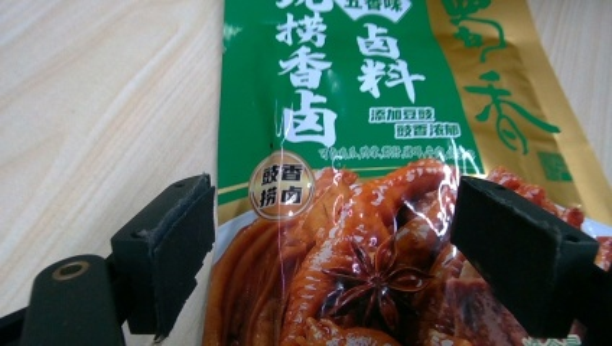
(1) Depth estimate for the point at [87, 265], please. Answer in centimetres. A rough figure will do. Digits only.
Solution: 6
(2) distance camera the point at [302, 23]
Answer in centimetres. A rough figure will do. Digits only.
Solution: 15
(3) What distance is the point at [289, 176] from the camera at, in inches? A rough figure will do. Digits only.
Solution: 5
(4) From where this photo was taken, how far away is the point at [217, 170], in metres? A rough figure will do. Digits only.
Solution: 0.12
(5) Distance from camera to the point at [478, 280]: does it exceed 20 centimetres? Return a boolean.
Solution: False
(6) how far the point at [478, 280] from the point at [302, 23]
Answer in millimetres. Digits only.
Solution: 130
